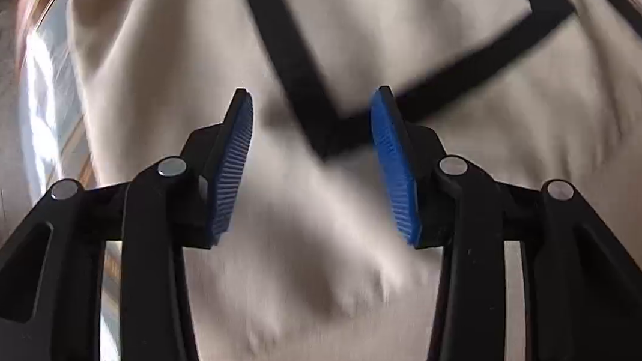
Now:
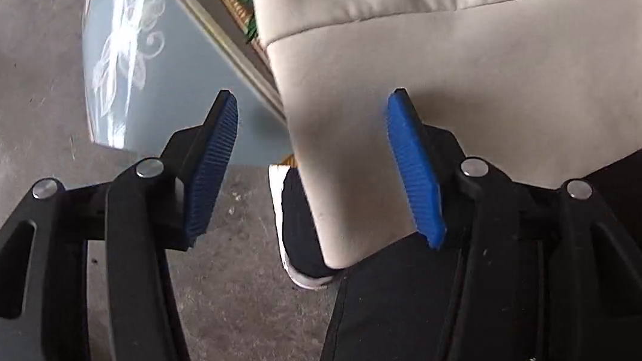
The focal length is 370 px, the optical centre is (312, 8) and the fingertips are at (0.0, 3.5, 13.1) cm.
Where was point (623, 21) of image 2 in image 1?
[629, 185]
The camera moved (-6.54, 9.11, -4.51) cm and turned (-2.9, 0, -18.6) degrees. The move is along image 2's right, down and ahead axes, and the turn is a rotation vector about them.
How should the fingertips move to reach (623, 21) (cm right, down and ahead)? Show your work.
Same point in image 1: (629, 185)
Lens distortion: too large to triangulate
Depth ~ 14.1 cm
Right of the camera ~ 16.1 cm
Down from the camera ~ 0.7 cm
From the fingertips = (right, down, depth) - fingertips = (16.1, 0.7, 14.1) - (0.0, 3.5, 13.1) = (16.1, -2.8, 1.0) cm
Between the fingers? no
